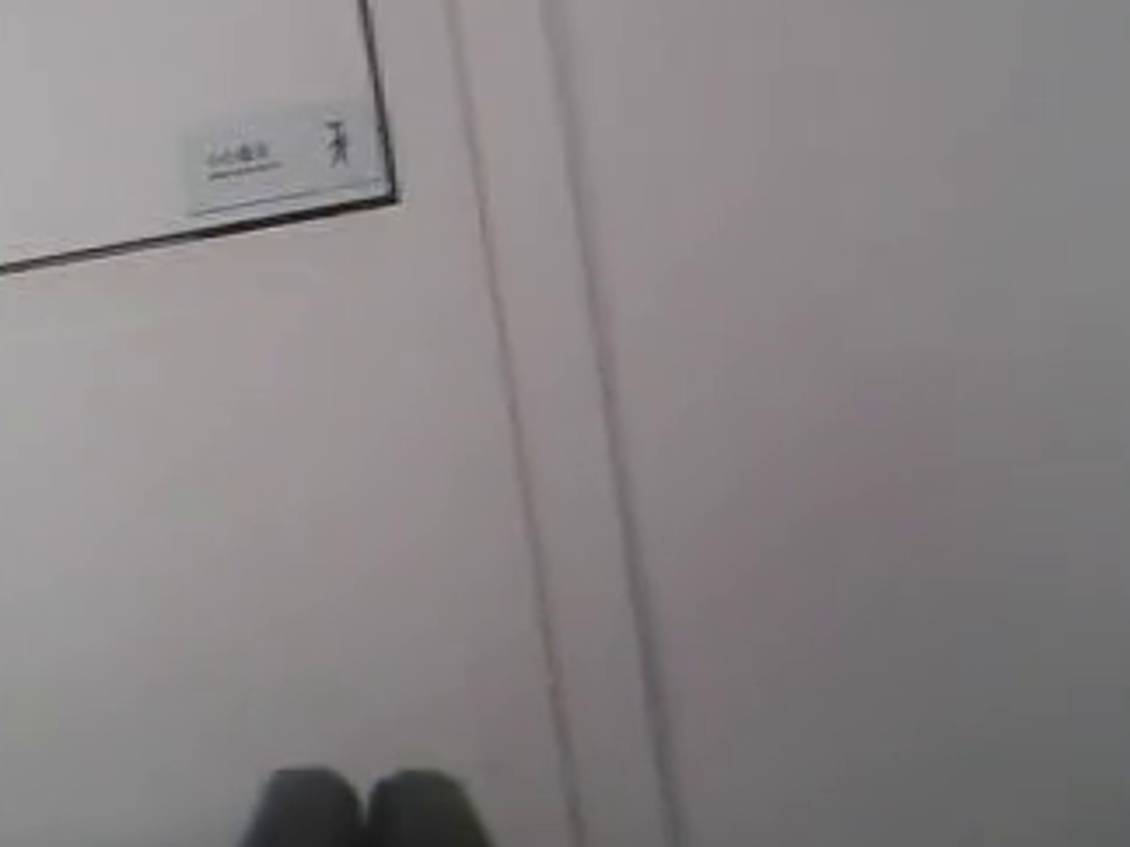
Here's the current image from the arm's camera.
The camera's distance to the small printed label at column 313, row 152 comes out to 1.090 metres.
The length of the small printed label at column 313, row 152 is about 0.132 metres.
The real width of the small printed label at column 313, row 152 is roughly 0.057 metres.
